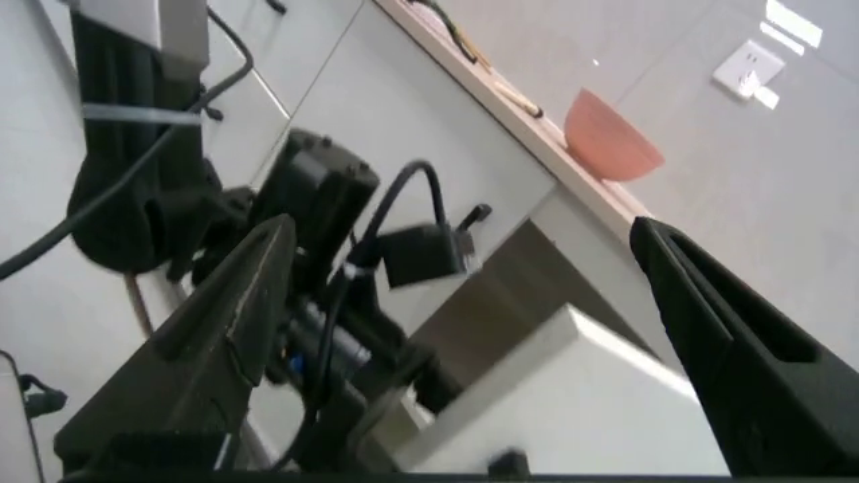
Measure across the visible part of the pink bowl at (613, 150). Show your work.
Physical size ≈ 12.2 cm
Opposite edges: (568, 111), (641, 175)
Size in pixels = √((641 − 568)² + (175 − 111)²) = 97 px
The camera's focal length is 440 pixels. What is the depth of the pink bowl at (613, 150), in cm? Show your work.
Depth = focal length × physical size / size in pixels = 440 × 12.2 / 97 = 55.3 cm
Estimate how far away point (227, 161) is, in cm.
79.6
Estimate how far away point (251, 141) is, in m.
0.76
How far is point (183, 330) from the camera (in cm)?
8.0
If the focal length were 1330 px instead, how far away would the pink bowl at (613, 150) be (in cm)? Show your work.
Depth = focal length × physical size / size in pixels = 1330 × 12.2 / 97 = 167.3 cm
